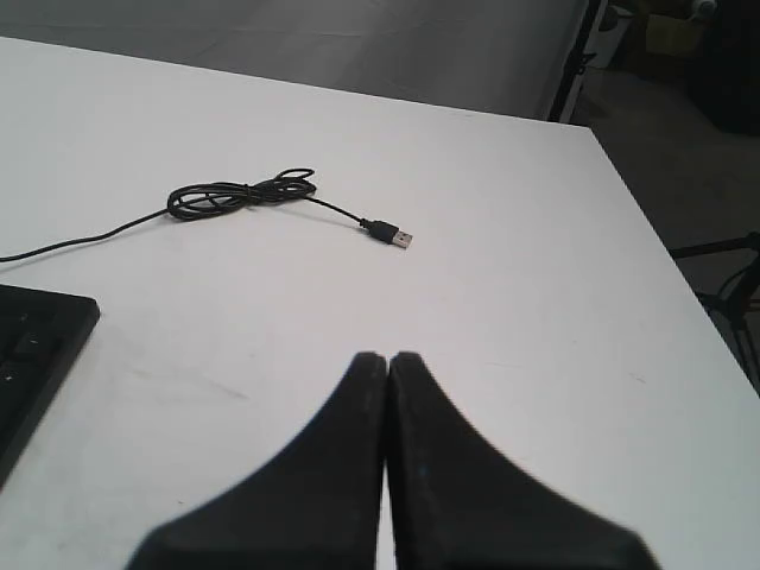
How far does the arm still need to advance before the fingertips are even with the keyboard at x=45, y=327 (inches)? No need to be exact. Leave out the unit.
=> 6
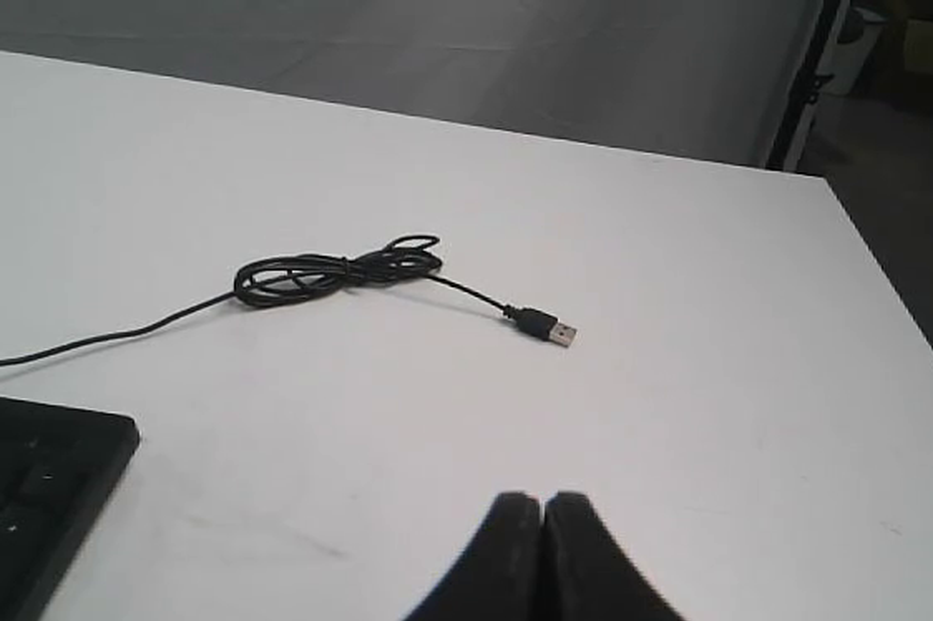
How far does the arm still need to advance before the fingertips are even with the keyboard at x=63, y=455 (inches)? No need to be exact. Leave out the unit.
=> 6
